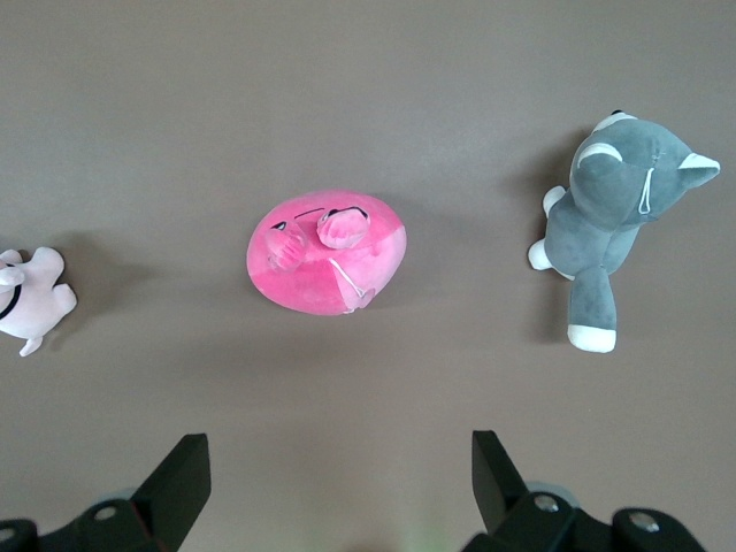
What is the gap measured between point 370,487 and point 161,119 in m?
0.60

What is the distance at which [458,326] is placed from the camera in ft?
2.05

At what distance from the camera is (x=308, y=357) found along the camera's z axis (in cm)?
63.6

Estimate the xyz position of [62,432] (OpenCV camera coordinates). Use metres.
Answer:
(-0.462, 0.233, 0.661)

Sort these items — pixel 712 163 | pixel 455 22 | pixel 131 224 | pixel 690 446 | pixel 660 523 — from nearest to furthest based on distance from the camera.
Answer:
pixel 660 523 → pixel 712 163 → pixel 455 22 → pixel 131 224 → pixel 690 446

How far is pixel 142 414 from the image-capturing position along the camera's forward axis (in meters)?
0.65

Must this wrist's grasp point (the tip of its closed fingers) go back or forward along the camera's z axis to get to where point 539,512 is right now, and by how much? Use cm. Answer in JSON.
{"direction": "back", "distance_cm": 6.3}

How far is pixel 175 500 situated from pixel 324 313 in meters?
0.41

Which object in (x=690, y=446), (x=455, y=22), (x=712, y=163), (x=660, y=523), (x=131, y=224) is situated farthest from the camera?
(x=690, y=446)

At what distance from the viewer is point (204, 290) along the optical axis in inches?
24.50

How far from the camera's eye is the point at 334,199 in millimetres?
488

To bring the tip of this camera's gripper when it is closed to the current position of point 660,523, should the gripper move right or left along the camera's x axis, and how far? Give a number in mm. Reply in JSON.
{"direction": "right", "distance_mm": 72}

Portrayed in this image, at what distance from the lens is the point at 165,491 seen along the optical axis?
0.12 metres

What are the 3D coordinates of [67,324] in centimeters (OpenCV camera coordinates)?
(-43.6, 6.8, 63.3)

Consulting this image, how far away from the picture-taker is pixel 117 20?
56.6 centimetres

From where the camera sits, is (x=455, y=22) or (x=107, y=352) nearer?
(x=455, y=22)

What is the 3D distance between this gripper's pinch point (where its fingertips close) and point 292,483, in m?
0.57

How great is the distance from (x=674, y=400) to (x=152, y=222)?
0.78 meters

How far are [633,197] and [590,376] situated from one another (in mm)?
293

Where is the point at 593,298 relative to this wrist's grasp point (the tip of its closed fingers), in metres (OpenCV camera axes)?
(0.267, -0.036, 0.345)

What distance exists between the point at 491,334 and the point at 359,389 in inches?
8.05

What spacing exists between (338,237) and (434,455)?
0.41 m

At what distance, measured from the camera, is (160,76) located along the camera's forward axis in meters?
0.58

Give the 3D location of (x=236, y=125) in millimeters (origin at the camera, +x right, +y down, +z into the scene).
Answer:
(-177, -200, 585)

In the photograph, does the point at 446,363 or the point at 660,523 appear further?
the point at 446,363

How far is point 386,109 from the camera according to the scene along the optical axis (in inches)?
22.78

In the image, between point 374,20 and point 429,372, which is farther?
point 429,372
